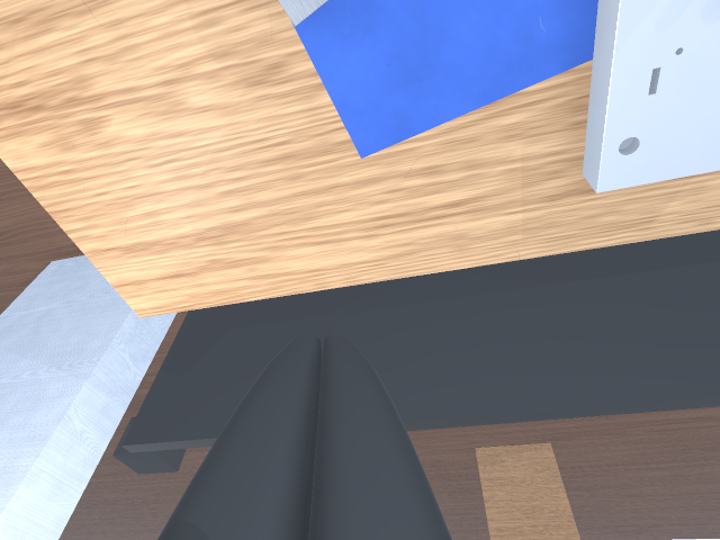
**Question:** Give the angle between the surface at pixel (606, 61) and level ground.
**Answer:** 89°

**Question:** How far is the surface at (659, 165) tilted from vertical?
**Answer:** 90°

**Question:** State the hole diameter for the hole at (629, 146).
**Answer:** 0.016 m

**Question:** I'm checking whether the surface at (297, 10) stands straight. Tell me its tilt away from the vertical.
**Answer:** 90°

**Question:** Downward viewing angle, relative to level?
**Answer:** 49°

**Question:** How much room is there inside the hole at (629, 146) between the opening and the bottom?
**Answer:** 0.012 m

